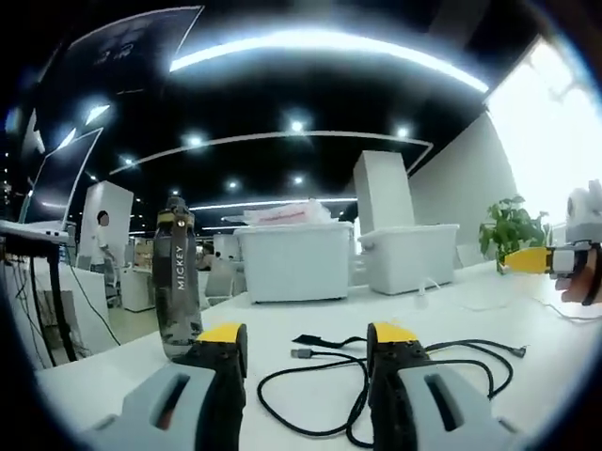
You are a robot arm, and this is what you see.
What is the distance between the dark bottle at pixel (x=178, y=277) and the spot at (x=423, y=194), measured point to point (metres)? 4.44 metres
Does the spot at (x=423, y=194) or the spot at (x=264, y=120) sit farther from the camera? the spot at (x=423, y=194)
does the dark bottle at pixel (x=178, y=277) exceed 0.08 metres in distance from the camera yes
